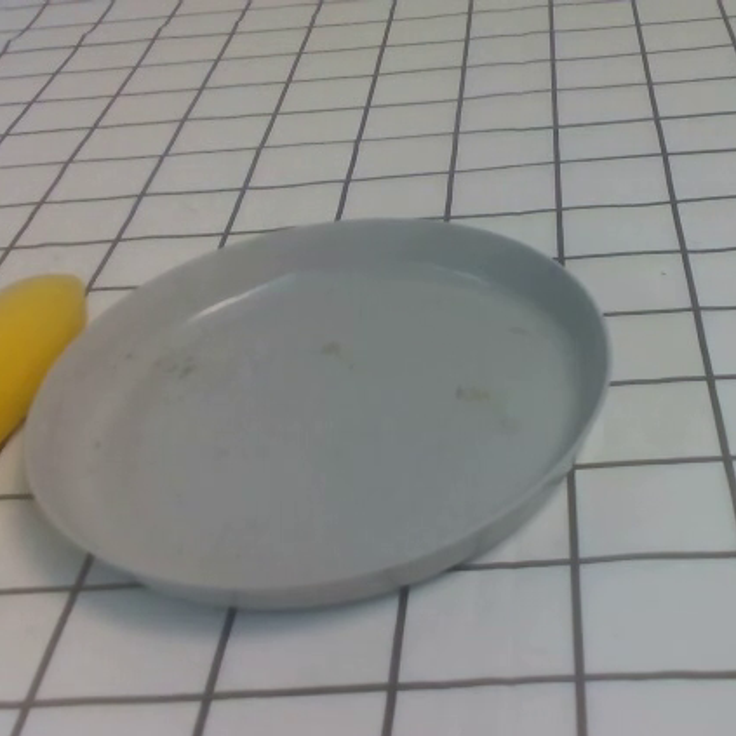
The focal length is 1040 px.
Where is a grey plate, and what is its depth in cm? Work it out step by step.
Location: (329, 409)
Edges: (26, 451), (606, 379)
Span in the image = sqrt((606 - 26)**2 + (451 - 379)**2) = 584 px
Physical span ~ 17.6 cm
Distance from the camera = focal length * physical span / span in the image = 1040 * 17.6 / 584 = 31.3 cm
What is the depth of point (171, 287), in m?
0.375
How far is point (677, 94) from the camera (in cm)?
49.5
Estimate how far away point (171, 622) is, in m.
0.281
